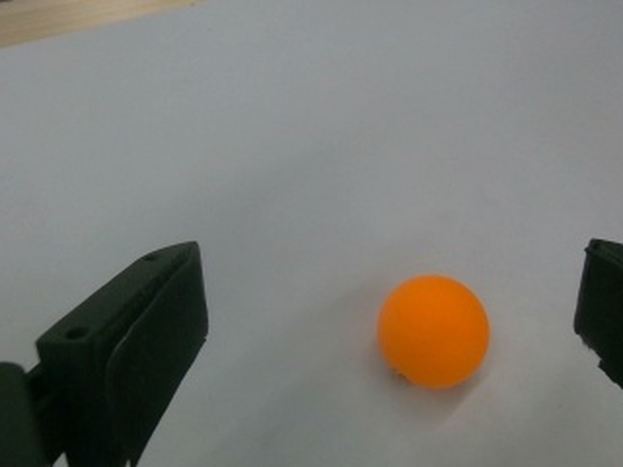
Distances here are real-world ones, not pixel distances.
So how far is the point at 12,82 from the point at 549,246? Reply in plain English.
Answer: The distance is about 0.307 meters.
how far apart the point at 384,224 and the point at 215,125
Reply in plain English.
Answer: It comes to 0.111 meters.
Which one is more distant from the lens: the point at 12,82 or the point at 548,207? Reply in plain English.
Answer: The point at 12,82 is further.
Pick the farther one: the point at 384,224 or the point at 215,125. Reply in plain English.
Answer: The point at 215,125 is further.
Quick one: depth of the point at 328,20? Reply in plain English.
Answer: Looks like 0.309 meters.
